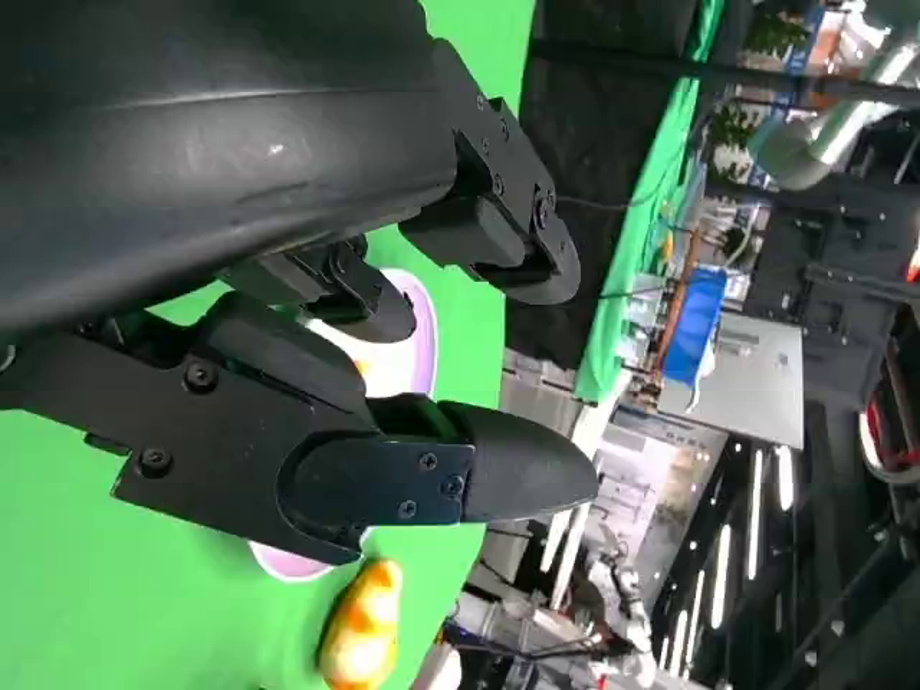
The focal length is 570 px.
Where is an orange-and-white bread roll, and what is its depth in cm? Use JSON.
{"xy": [360, 643], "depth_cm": 43.2}
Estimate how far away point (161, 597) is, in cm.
26.5
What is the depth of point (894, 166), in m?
4.49
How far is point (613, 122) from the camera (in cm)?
90.9
